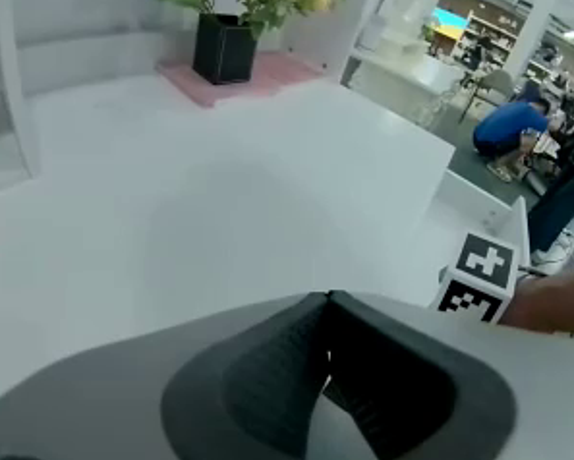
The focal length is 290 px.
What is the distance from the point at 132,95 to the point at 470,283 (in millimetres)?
564

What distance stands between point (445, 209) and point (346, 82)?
35.65 inches

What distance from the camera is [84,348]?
8.20 inches

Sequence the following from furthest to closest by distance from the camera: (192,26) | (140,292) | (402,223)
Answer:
(192,26) → (402,223) → (140,292)

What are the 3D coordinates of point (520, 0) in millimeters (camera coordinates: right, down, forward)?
(3081, -2888, 2310)

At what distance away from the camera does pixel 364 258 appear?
0.34 m

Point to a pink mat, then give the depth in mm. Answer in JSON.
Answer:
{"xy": [265, 78], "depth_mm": 604}

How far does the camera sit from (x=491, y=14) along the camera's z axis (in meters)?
2.71

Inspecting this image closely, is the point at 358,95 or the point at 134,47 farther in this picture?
the point at 358,95

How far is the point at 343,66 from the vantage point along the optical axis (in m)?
0.70

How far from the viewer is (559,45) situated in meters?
2.55

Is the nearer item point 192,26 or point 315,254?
point 315,254

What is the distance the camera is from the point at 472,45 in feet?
9.94

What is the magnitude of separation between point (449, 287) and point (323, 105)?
1.589 ft

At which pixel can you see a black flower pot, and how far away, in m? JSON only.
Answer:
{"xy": [223, 45], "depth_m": 0.455}

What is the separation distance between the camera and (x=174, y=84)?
1.659 feet

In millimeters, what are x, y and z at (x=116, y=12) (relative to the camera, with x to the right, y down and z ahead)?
(-331, -374, 409)

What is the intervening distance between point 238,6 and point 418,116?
89.3 centimetres

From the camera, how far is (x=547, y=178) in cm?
250.9
